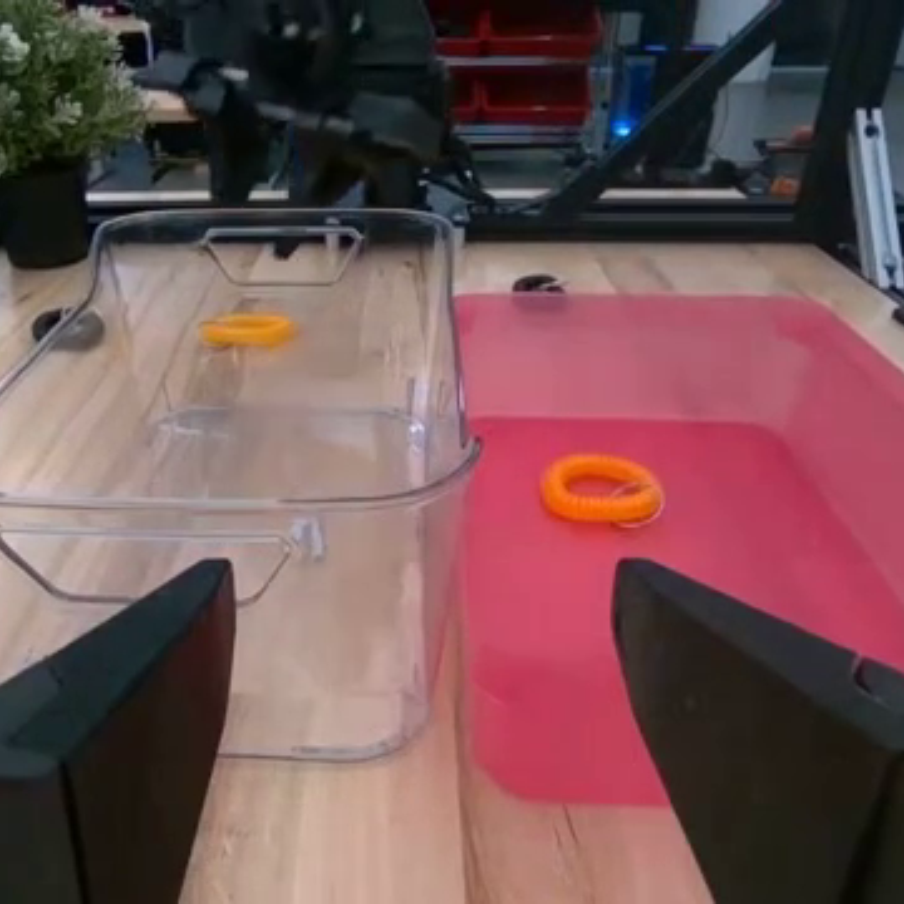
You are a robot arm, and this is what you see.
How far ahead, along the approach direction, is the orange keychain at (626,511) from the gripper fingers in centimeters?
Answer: Along the tool axis, the orange keychain at (626,511) sits beyond the tool tip by 23.8 cm.
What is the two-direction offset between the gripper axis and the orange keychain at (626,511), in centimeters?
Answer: The alignment correction needed for the orange keychain at (626,511) in the tool frame is 11.0 cm right and 9.0 cm down.
